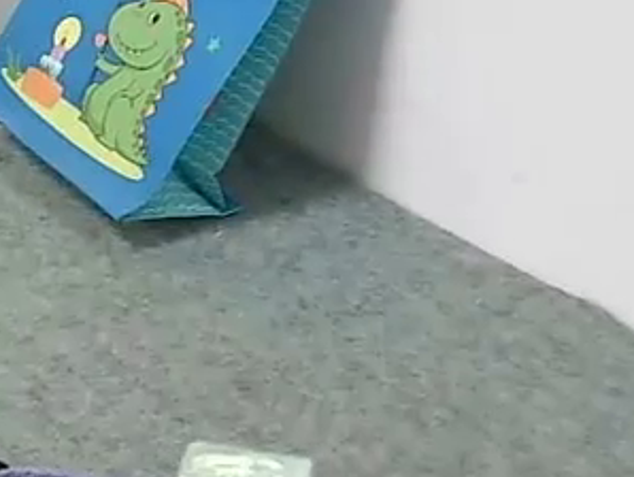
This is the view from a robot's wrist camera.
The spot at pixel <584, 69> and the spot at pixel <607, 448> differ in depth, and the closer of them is the spot at pixel <607, 448>.
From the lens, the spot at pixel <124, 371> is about 0.434 meters away.
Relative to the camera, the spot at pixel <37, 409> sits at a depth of 0.406 meters.
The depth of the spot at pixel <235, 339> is 0.463 meters.
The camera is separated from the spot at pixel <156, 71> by 0.548 meters.
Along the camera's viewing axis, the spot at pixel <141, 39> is 0.563 meters out.
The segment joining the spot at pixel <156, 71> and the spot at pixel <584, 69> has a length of 0.229 meters.
